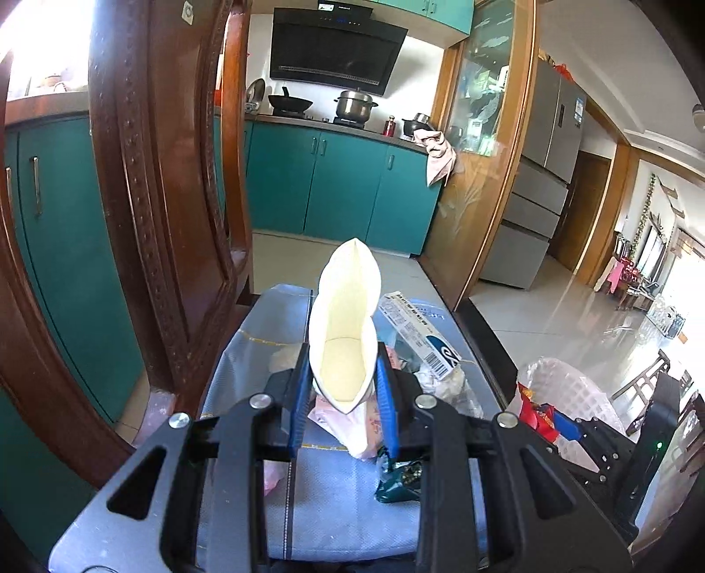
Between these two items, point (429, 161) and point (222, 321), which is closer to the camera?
point (222, 321)

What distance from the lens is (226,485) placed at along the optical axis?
4.2cm

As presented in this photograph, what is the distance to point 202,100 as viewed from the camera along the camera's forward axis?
210mm

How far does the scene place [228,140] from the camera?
12.77 inches

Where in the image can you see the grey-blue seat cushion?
[335, 520]

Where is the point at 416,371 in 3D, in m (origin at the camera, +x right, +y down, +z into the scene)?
(0.096, 0.114, 0.331)

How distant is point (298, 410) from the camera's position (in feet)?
0.254

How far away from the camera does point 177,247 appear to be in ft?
0.674

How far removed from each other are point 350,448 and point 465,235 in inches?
54.80

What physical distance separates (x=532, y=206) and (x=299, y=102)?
179.5cm

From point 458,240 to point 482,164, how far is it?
1.526 feet

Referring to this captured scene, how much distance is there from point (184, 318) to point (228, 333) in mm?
183

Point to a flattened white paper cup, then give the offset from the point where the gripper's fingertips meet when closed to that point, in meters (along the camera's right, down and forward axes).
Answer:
(346, 326), offset (0.002, -0.017, -0.015)

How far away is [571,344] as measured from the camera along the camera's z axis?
140.6 cm

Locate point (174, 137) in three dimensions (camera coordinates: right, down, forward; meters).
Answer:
(-0.145, -0.126, 0.176)

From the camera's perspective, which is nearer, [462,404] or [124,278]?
[124,278]

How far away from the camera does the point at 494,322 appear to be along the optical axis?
1438 mm

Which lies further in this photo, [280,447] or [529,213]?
[529,213]

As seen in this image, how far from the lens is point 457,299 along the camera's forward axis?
4.503 ft
